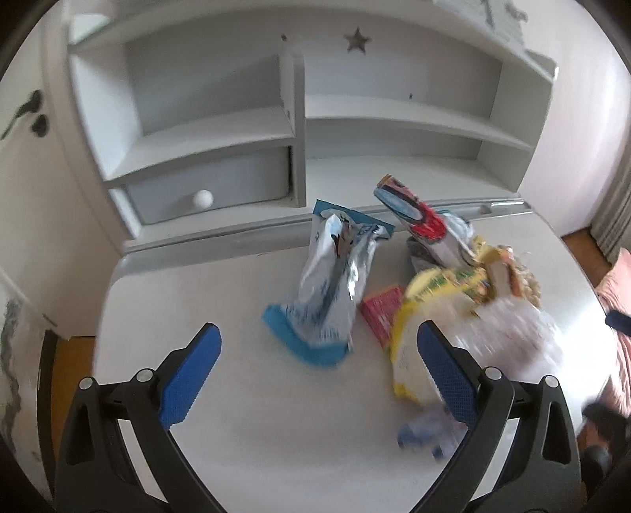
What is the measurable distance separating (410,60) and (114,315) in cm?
58.2

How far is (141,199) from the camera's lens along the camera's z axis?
260 mm

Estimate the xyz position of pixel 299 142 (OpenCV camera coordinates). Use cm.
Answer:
(-1.9, -12.7, 25.1)

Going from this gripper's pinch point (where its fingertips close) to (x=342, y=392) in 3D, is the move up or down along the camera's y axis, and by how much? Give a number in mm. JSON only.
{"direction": "down", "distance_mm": 76}

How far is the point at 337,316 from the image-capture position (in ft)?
0.57

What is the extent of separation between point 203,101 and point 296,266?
29.6cm

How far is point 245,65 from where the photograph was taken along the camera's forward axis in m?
0.27

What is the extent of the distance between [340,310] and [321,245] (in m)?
0.06

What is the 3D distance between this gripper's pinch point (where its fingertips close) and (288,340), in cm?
6.0

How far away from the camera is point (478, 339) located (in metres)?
0.12

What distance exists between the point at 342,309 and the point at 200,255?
0.18 metres

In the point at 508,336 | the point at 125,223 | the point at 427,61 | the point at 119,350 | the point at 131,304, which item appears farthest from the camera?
the point at 427,61

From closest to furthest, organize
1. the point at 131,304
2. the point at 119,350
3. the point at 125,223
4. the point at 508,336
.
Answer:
the point at 508,336, the point at 119,350, the point at 131,304, the point at 125,223

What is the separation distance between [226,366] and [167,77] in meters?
0.40

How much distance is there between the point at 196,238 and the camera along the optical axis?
28.2 centimetres

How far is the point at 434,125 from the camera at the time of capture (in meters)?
0.26

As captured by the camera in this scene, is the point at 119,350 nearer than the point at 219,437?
No

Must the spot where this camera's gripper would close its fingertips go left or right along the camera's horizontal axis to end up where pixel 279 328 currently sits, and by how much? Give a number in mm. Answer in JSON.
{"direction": "left", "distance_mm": 28}

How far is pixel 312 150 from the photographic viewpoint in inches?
16.01

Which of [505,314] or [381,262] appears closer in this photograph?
[505,314]

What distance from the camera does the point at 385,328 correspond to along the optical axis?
0.20 m

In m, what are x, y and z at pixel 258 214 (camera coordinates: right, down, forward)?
(-0.077, -0.054, 0.309)

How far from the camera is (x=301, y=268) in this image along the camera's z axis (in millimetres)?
256

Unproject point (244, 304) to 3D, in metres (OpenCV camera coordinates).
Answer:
(-0.070, 0.047, 0.226)

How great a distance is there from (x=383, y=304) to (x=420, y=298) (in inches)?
1.59

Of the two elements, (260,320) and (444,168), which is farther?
(444,168)

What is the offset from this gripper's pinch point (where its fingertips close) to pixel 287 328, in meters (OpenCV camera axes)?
(-0.022, 0.021, 0.050)
